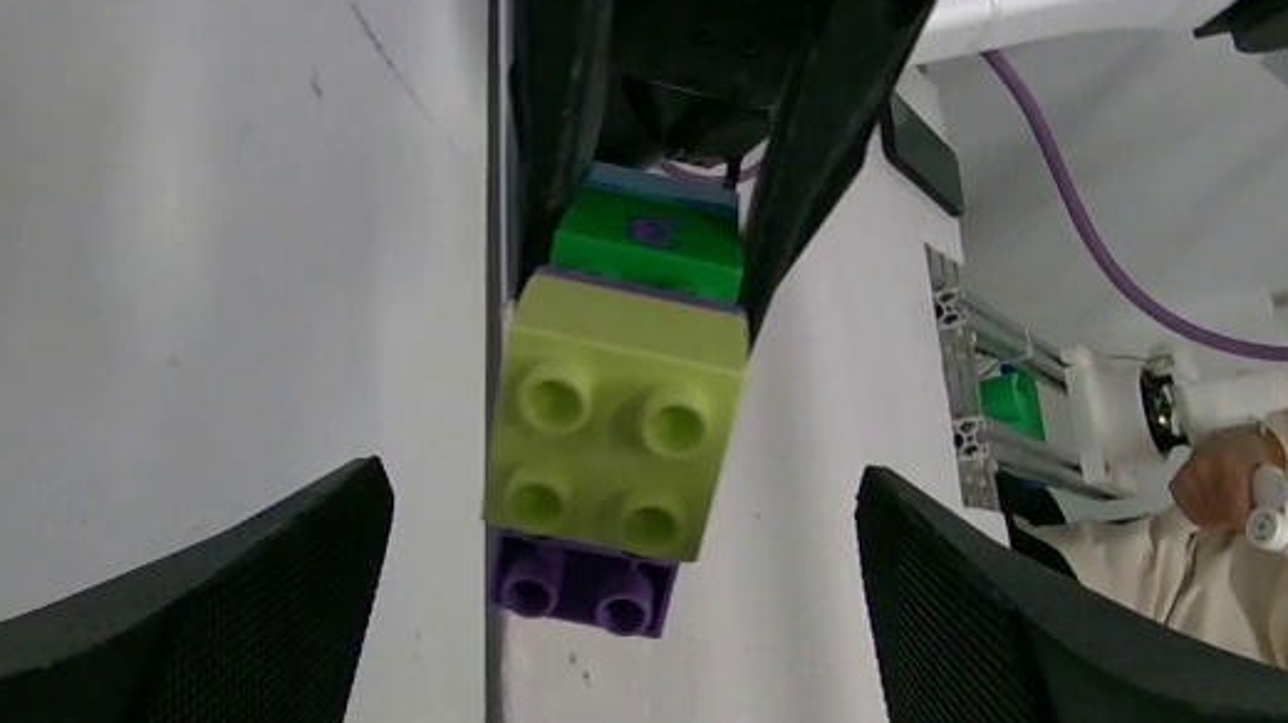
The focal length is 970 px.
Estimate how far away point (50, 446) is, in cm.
29.2
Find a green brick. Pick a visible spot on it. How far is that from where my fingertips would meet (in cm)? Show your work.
Where the fingertips would meet: pixel (619, 483), depth ≈ 14.9 cm
Green brick: pixel (615, 236), depth ≈ 16.2 cm
Forward = object depth - fingertip depth = 16.2 - 14.9 = 1.3 cm
Right of the fingertips ≈ -0.1 cm
Down from the fingertips ≈ -4.0 cm
Total distance = √(forward² + right² + down²) = √(1.3² + (-0.1)² + (-4.0)²) = 4.2 cm
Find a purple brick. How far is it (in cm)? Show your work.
Pixel: (543, 578)
Opposite edges: (494, 568), (667, 603)
Apparent span = √((667 - 494)² + (603 - 568)²) = 177 px
Actual span ≈ 2.7 cm
Depth = focal length × actual span / apparent span = 970 × 2.7 / 177 = 14.8 cm
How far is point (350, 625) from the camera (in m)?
0.134
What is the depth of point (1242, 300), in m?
1.981
